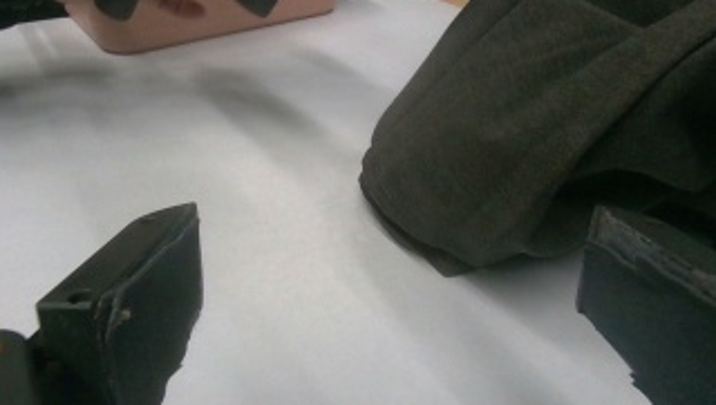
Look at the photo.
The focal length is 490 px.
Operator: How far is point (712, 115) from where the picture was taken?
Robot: 15.1 cm.
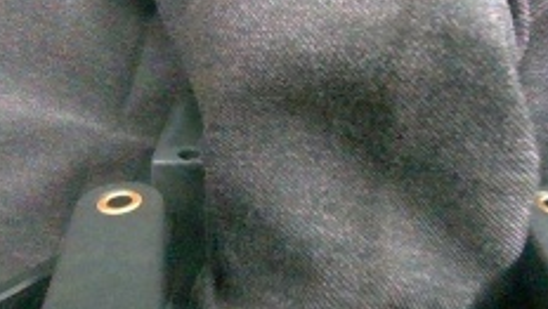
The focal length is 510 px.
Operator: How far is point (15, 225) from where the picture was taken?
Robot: 10.0 cm.
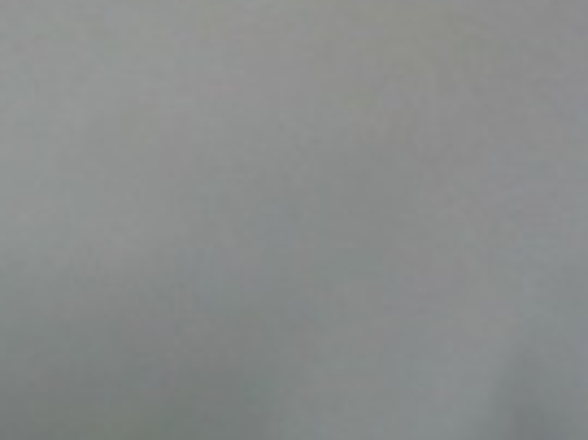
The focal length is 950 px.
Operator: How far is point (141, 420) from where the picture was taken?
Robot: 14.8 cm.
